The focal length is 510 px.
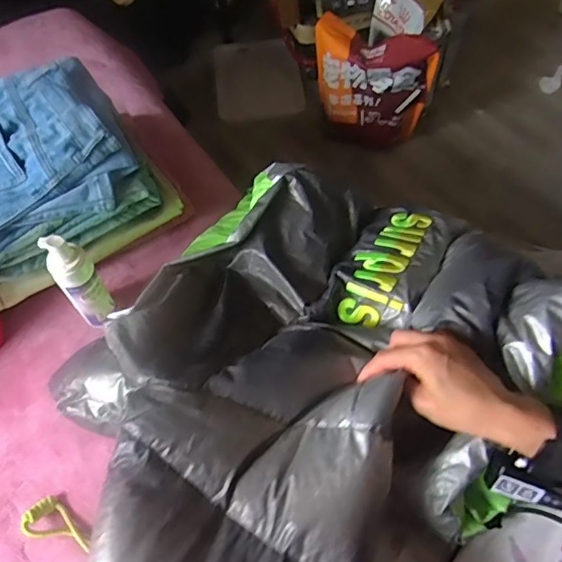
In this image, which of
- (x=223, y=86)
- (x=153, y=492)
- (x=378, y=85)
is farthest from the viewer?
(x=223, y=86)

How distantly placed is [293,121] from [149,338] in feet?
3.476

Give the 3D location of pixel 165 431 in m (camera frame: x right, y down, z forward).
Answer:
(-0.099, 0.130, 0.434)

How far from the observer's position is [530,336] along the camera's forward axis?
47.2cm

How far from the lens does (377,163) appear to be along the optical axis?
1.391 m

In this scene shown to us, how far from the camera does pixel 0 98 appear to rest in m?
0.651

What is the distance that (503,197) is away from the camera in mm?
1417

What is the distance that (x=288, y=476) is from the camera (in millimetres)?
430

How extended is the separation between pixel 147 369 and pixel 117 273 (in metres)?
0.313

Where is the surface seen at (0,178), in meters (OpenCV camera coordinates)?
(-0.349, -0.128, 0.619)

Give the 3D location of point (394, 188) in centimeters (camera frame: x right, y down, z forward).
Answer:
(30.4, -25.0, 138.0)

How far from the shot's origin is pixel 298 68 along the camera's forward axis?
63.38 inches

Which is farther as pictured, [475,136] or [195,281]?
[475,136]

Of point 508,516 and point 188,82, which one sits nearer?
point 508,516

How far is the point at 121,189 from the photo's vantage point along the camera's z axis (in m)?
0.646

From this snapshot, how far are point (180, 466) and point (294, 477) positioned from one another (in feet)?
0.320

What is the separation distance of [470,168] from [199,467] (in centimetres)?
124.7

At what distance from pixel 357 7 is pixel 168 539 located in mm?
1535

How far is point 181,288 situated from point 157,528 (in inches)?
9.79

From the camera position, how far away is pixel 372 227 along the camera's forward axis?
68.0 cm

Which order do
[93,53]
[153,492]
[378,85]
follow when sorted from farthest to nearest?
1. [378,85]
2. [93,53]
3. [153,492]

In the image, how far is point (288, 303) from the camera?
1.969 ft

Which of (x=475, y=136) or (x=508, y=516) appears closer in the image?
(x=508, y=516)
